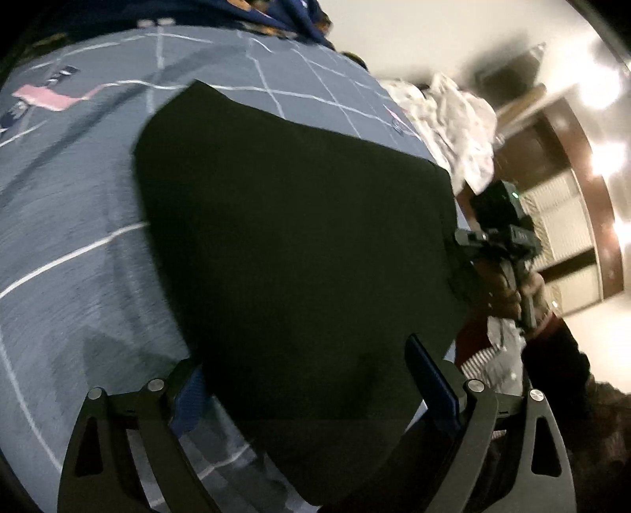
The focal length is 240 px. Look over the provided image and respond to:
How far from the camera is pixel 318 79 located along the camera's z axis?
11.01 inches

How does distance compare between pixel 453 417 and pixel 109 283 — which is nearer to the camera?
pixel 453 417

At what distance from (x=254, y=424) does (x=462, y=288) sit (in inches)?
9.18

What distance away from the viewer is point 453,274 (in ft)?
0.747

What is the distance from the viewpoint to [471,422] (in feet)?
0.168

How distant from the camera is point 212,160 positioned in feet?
0.370

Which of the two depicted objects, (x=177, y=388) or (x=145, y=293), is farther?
(x=145, y=293)

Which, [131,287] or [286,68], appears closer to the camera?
[131,287]

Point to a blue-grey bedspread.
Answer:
[79,237]

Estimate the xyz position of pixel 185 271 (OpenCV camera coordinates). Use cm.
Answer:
(-6.0, 0.2, 10.1)

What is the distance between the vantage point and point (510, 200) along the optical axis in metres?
0.235

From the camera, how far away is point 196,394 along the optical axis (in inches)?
2.99

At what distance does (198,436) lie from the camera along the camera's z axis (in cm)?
8.2

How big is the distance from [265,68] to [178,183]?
21.9 centimetres

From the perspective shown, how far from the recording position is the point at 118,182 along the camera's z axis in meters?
0.094

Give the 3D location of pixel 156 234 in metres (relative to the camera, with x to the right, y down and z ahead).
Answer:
(-0.080, -0.016, 0.101)

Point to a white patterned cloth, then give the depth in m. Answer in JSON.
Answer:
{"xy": [461, 118], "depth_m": 0.734}

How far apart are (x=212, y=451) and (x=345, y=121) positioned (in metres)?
0.347

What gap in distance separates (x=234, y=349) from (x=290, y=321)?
0.031m
